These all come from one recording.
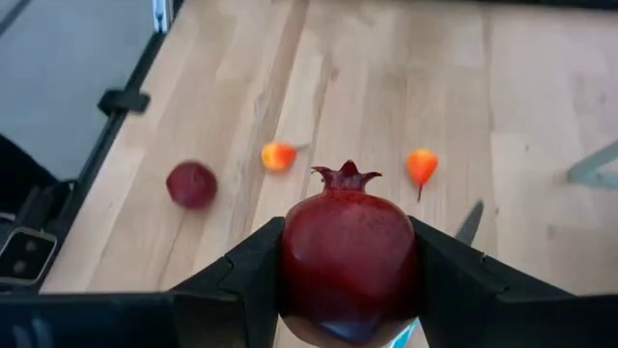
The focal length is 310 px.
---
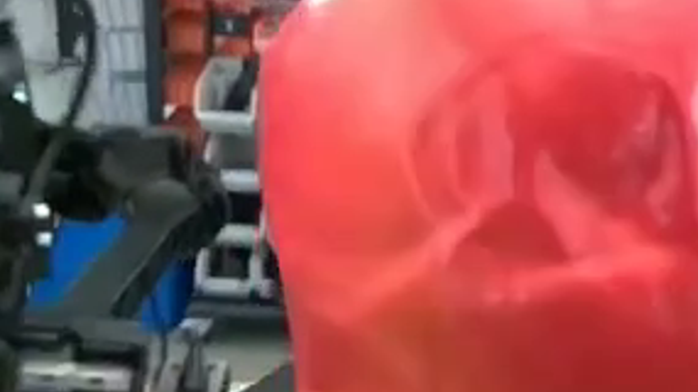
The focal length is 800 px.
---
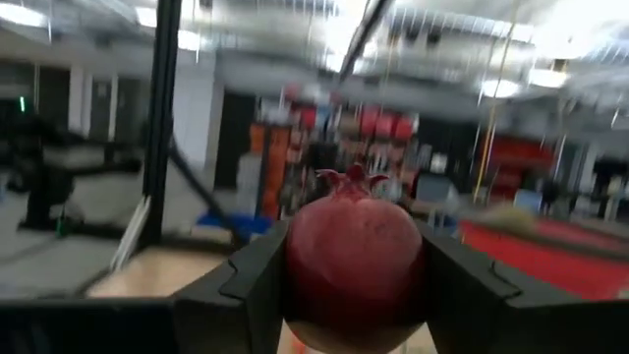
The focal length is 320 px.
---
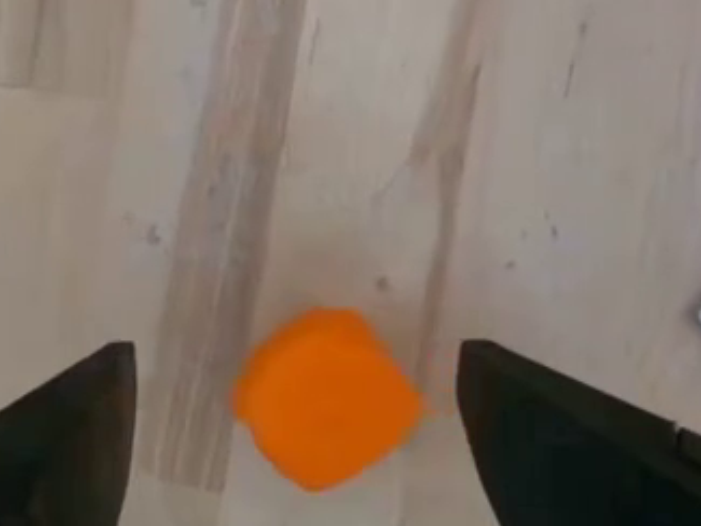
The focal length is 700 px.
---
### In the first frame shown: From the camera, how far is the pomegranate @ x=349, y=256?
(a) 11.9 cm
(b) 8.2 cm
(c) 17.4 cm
(b)

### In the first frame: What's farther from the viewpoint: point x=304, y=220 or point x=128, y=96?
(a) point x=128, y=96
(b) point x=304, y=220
(a)

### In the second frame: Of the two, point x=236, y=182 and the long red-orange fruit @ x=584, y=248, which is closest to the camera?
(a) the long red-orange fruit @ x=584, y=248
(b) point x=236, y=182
(a)

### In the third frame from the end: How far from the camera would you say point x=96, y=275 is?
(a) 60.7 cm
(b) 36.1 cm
(a)

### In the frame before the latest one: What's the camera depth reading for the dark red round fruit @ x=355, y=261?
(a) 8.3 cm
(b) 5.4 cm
(a)

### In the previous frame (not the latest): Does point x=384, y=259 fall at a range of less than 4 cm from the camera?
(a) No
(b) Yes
(a)

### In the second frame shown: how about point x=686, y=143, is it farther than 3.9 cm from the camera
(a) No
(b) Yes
(b)

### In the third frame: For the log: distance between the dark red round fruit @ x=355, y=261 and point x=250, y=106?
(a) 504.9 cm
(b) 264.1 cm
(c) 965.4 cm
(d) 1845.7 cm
(a)

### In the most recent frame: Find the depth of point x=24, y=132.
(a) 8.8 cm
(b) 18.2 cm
(b)

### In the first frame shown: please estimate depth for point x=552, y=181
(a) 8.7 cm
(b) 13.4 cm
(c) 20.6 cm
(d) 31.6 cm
(d)

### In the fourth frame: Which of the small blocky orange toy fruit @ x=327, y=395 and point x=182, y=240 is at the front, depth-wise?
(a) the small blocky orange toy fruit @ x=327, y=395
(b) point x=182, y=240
(a)

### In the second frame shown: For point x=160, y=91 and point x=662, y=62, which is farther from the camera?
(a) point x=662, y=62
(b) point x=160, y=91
(b)

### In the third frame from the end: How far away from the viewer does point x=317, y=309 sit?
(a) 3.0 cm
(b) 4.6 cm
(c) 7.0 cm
(c)

